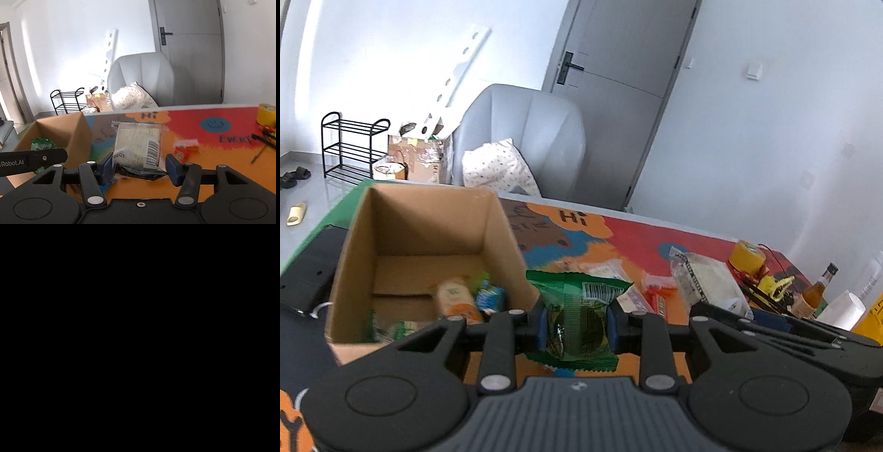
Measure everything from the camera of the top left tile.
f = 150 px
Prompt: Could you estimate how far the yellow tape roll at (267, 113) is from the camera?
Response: Roughly 329 mm.

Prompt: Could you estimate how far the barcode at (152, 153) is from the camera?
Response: Roughly 132 mm.

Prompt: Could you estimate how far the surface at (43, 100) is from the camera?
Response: Roughly 2459 mm.

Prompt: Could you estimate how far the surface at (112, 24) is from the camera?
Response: Roughly 1702 mm.

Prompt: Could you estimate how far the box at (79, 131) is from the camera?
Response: Roughly 316 mm.

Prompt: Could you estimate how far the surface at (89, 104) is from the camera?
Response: Roughly 1898 mm.

